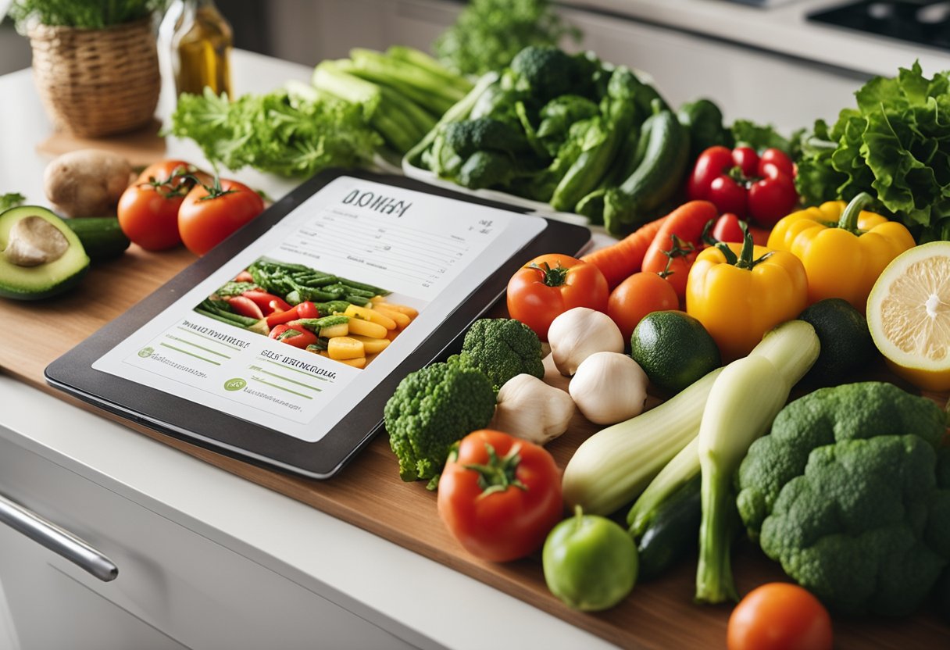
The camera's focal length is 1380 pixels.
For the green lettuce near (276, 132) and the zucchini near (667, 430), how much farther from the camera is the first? Just about 12.9in.
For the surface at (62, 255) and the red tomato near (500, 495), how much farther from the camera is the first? Just about 9.2in.
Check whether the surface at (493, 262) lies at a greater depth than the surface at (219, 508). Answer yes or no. Yes.
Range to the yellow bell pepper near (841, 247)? 32.5in from the camera.
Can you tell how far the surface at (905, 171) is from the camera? Depth: 33.7in.
